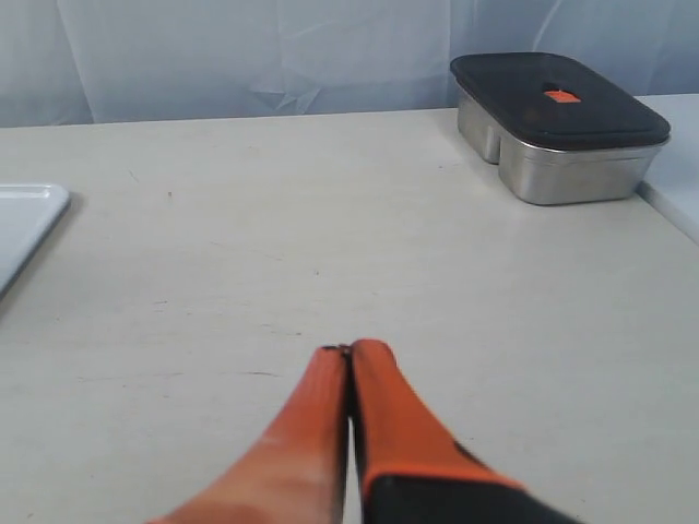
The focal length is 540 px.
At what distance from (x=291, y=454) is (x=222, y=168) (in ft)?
1.670

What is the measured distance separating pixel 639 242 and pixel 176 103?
556mm

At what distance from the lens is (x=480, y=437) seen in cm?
30.3

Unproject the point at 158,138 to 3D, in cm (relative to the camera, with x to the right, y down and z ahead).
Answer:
(-21.7, -11.6, 62.0)

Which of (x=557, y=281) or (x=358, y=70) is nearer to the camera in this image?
(x=557, y=281)

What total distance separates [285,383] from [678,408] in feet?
0.768

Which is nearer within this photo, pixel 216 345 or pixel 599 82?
pixel 216 345

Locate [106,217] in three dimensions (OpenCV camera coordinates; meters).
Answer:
(-0.214, -0.019, 0.480)

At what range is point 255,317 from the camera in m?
0.379

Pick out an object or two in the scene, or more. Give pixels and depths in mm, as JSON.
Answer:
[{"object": "dark lid", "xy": [557, 124], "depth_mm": 483}]

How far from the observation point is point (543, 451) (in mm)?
296

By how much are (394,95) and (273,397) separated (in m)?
0.514

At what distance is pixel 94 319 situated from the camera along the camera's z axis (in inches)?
14.74

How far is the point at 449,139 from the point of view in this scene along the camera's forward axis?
2.052 feet

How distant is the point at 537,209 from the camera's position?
0.503 m

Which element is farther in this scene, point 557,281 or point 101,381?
point 557,281

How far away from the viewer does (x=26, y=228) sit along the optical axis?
45.7 cm

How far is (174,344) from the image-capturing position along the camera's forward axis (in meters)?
0.356
